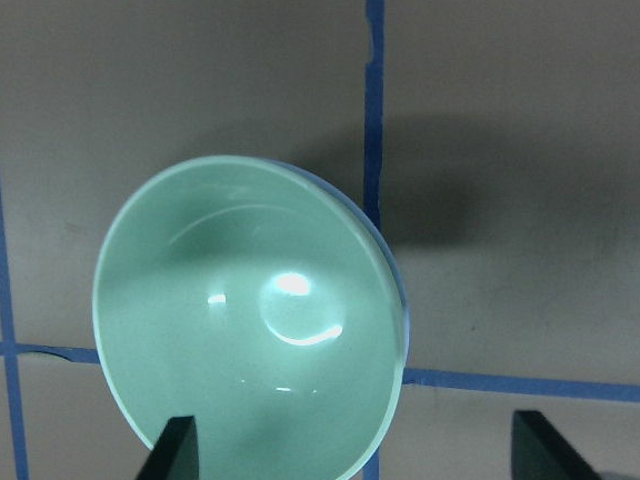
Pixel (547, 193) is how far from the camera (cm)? Approximately 27.8 centimetres
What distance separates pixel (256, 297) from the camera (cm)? Approximately 28.5 centimetres
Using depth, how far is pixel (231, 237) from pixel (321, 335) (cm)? Approximately 7.3 centimetres
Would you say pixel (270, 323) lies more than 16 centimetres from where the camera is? Yes
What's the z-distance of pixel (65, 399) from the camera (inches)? Approximately 13.7 inches
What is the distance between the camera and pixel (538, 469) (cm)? Approximately 12.9 centimetres
